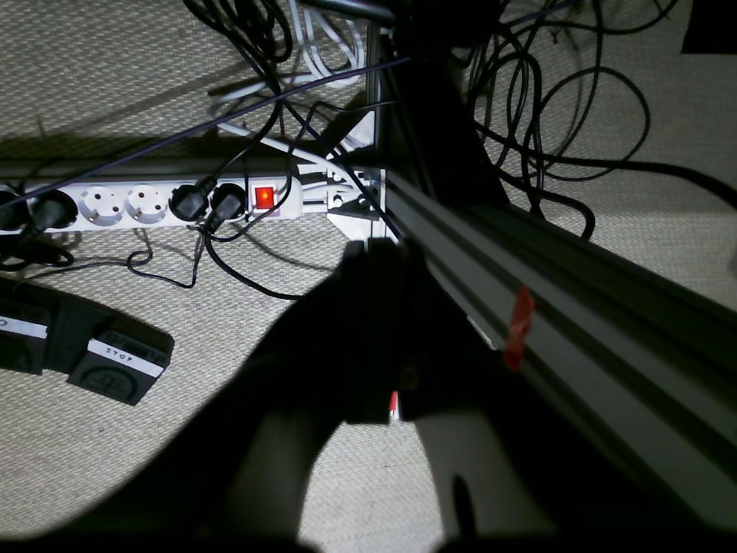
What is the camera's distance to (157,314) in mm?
592

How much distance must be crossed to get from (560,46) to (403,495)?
2.759 feet

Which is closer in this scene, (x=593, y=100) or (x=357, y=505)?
(x=593, y=100)

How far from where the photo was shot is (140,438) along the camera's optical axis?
67.1cm

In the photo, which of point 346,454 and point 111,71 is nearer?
point 111,71

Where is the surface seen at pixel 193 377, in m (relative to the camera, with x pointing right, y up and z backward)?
(-0.270, -0.156, -0.645)

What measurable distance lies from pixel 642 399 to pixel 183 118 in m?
0.515

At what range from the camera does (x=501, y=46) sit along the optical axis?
1.769ft

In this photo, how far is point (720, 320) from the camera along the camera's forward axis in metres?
0.161

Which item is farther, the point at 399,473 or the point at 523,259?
the point at 399,473

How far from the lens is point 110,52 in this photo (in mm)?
451

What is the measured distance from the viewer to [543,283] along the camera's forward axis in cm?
20.8

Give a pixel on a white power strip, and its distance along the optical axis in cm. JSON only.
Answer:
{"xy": [130, 207], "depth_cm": 44.5}

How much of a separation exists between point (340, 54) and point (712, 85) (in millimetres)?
570

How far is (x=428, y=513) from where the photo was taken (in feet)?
2.928

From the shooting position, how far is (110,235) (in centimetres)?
53.4

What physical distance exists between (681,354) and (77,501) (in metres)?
0.885

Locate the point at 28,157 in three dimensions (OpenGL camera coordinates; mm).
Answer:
(-386, 136, -477)
